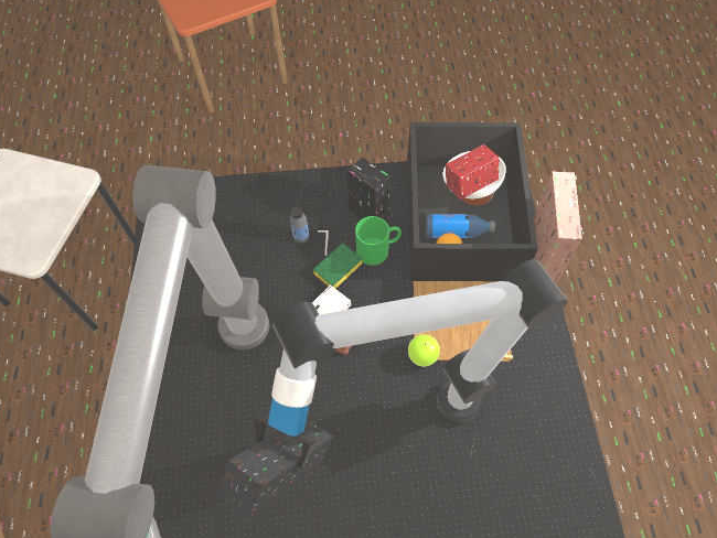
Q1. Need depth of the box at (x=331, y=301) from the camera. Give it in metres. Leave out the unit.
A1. 1.58

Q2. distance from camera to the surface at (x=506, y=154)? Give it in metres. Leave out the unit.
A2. 1.78

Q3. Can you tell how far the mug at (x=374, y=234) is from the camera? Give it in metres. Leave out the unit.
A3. 1.69

